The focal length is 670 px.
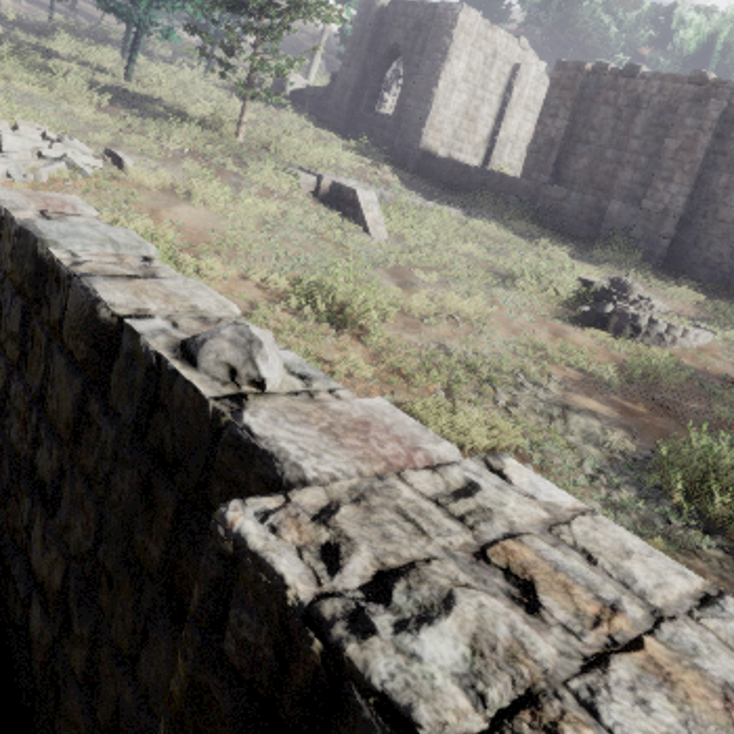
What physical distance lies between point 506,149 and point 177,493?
3126 cm

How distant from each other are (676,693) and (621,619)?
0.24 meters

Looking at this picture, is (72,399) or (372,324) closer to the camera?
(72,399)

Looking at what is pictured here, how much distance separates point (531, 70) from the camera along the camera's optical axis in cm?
2998

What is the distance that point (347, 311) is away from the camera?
451 inches

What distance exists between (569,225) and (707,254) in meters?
4.77

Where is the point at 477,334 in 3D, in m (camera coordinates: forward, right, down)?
(12.22, 2.00, -0.65)

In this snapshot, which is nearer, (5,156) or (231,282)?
(231,282)

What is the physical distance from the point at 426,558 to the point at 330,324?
920cm

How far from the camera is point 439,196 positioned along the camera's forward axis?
24407 mm

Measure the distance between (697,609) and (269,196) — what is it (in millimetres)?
15054

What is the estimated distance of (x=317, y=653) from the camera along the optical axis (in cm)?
157

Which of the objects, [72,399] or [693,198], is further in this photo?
[693,198]

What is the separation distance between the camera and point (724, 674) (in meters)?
1.77

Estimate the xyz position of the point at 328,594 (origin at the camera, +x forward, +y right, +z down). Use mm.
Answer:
(1666, -93, 534)

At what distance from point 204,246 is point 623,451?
763 cm

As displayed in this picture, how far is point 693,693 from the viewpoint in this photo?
65.7 inches

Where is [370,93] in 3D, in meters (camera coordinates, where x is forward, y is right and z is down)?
(29.25, 0.15, -12.46)

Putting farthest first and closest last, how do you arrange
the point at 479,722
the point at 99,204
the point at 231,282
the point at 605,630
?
the point at 99,204
the point at 231,282
the point at 605,630
the point at 479,722

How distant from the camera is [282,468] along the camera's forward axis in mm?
2284

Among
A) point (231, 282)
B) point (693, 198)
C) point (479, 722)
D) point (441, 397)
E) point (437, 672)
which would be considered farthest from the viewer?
point (693, 198)

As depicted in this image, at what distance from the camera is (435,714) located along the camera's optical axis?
141cm

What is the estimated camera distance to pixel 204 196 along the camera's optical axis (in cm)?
1339
